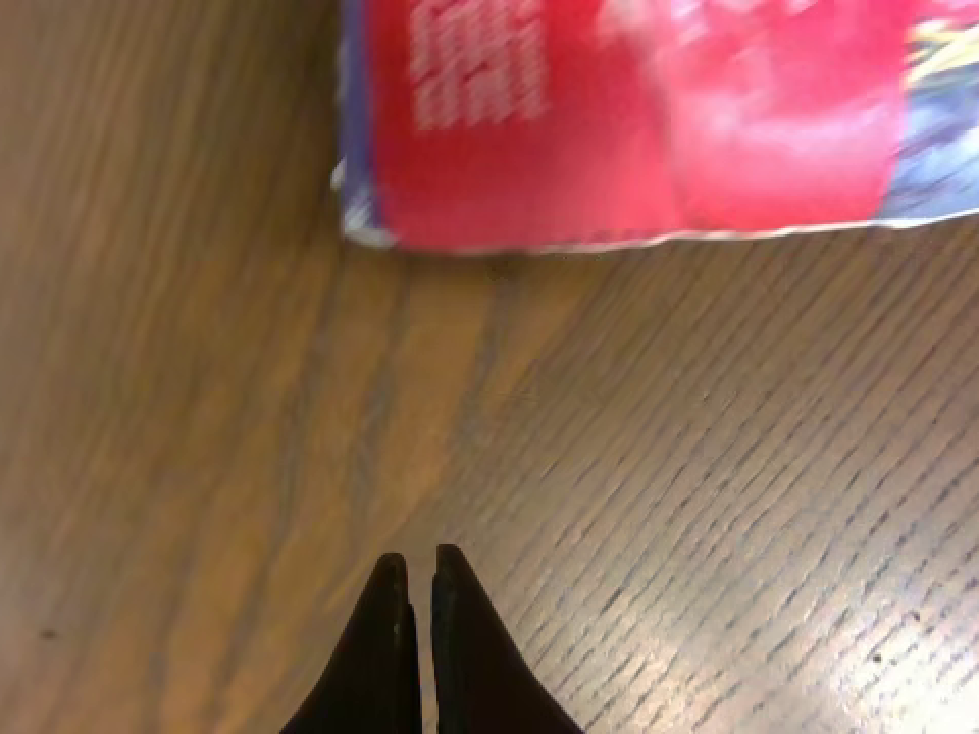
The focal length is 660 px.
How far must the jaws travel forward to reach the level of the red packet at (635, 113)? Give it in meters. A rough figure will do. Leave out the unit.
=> 0.04
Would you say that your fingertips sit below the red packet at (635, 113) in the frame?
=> yes
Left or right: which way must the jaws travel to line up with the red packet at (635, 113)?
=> right
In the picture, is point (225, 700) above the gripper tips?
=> no
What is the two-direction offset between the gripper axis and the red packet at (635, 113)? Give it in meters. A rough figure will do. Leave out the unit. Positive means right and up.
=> [0.04, 0.06]
